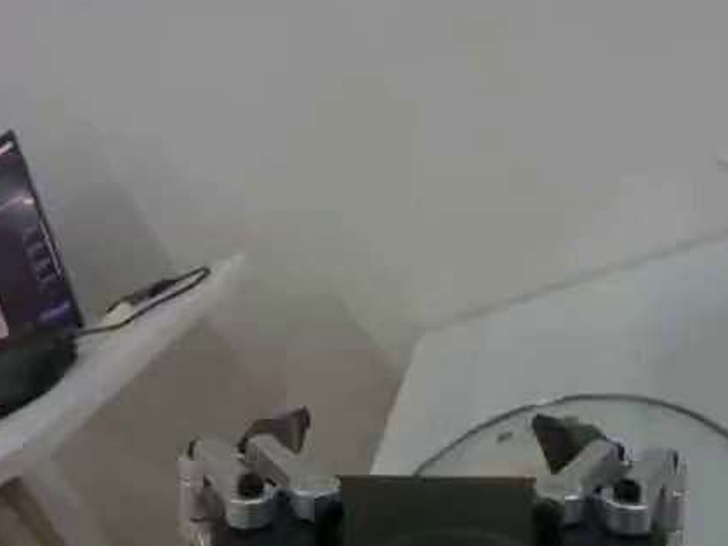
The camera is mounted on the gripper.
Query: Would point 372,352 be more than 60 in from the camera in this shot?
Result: no
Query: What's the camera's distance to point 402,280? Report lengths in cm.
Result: Roughly 76.5 cm.
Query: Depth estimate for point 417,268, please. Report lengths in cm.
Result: Looks like 75.0 cm.
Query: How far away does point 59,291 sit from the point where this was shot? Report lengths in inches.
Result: That's 27.9 in.
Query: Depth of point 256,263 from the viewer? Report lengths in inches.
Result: It's 32.2 in away.
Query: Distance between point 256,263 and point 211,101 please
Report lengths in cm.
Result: Roughly 22.2 cm.
